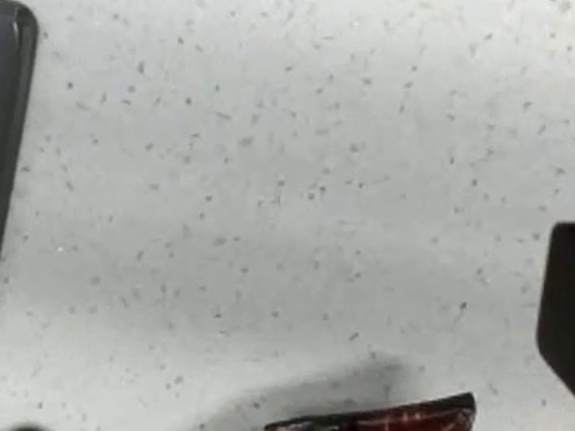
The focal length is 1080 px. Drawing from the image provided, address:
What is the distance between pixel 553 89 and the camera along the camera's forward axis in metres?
0.391

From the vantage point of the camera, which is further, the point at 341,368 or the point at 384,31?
the point at 341,368

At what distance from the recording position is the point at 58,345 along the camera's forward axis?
386mm

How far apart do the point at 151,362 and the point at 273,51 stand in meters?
0.121

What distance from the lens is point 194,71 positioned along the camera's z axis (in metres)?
0.361

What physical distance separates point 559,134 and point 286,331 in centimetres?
11.5

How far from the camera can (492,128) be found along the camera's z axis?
1.285 ft

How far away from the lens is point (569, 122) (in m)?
0.397

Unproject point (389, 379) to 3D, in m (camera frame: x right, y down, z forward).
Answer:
(0.035, 0.060, 0.419)

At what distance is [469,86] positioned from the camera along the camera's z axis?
1.260ft

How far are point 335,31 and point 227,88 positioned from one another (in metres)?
0.040

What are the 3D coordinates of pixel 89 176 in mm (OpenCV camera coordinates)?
(-67, -13, 366)

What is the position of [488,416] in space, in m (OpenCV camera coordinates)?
(0.071, 0.074, 0.434)

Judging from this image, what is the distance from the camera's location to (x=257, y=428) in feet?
1.364

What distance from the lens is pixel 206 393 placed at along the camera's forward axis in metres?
0.406

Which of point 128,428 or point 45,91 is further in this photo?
point 128,428

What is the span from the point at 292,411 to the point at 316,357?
23 millimetres

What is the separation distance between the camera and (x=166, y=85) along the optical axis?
1.182 ft

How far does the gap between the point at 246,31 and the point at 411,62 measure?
0.186ft

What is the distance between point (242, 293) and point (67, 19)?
0.117 meters
